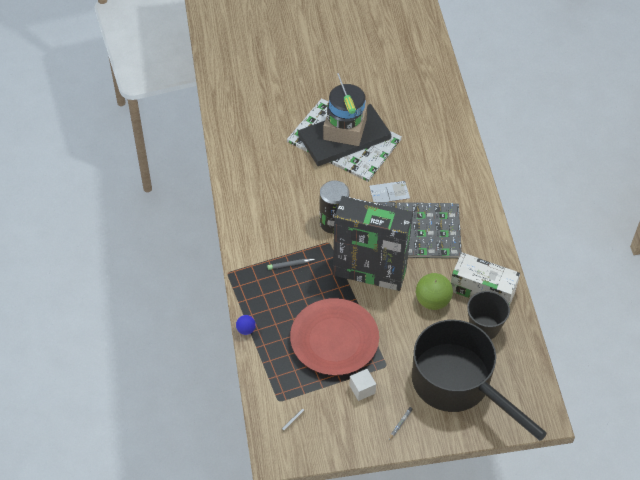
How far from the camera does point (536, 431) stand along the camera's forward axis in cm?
238.9

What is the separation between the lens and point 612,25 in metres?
4.319

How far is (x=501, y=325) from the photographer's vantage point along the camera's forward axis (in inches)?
102.12

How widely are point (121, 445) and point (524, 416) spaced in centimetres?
135.4

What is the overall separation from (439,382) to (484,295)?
0.214m

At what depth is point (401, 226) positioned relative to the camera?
2556mm

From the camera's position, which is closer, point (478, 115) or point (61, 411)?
point (61, 411)

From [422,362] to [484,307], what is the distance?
0.613 feet

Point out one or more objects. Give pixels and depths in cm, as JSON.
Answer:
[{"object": "plate", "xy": [334, 336], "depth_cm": 264.8}, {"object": "can", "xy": [340, 104], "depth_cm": 283.9}]

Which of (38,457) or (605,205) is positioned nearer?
(38,457)

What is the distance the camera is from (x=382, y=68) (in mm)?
3116

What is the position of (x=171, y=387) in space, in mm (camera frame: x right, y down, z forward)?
(-419, 417, 3465)

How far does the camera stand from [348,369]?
2.586 m

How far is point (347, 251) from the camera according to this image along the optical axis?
8.707ft

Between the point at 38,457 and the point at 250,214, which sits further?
the point at 38,457

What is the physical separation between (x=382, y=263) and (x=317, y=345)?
226 mm

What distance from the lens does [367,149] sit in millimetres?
2947

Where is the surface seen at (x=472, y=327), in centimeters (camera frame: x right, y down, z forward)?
(31.9, 18.3, 256.6)
